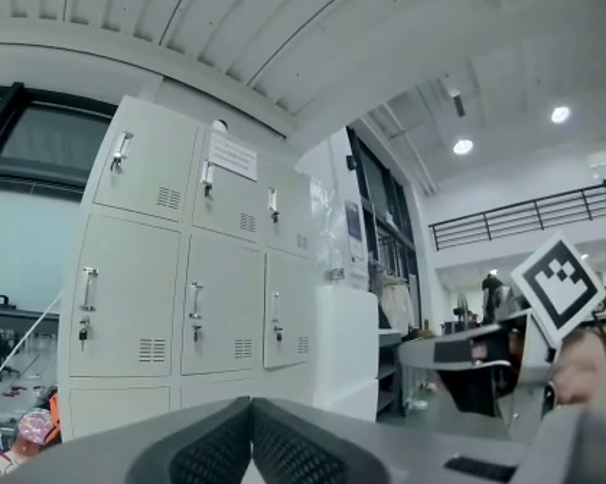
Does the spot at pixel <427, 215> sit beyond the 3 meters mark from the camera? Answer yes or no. Yes
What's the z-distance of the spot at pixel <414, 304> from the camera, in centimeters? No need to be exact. The depth is 492 centimeters.
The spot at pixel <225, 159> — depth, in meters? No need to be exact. Around 0.81 meters.
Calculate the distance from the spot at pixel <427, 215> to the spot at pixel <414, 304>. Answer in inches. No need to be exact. My estimate is 125 inches.
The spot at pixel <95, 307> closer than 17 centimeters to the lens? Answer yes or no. No
